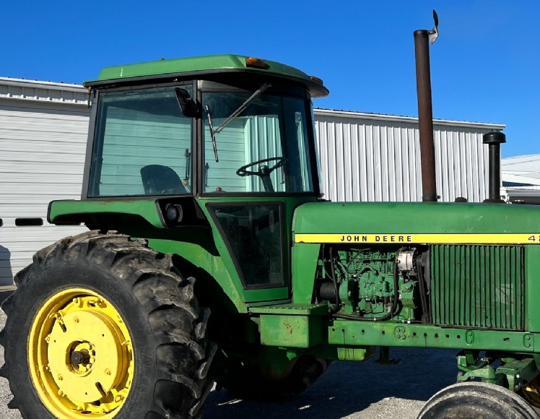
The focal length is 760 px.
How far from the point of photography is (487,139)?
4.63 meters

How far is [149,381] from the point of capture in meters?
4.20

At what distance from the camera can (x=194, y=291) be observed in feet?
14.7

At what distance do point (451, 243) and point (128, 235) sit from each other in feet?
6.79

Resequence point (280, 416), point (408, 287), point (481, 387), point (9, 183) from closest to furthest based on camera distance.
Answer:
1. point (481, 387)
2. point (408, 287)
3. point (280, 416)
4. point (9, 183)

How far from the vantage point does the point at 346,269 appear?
4596mm

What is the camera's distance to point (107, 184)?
5.00m

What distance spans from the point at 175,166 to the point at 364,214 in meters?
1.20

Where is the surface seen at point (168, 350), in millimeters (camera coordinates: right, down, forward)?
(-546, 764, 4160)

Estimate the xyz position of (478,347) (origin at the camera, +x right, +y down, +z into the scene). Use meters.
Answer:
(1.16, 0.77, 4.16)

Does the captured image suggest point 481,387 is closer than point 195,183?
Yes

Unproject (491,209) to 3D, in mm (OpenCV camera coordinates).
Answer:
(1250, -3, 4204)

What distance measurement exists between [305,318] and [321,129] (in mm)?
15564

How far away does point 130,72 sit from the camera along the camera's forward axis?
4885 millimetres

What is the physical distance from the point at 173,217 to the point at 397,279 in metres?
1.35

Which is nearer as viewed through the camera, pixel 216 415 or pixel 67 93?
pixel 216 415

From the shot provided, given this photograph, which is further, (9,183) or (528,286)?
(9,183)

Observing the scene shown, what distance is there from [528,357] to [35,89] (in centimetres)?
1431

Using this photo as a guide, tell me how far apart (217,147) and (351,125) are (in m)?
15.9

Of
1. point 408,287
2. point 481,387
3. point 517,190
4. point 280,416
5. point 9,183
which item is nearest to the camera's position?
point 481,387

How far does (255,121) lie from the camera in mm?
4793

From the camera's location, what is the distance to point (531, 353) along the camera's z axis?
161 inches

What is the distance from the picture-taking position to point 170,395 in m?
4.14
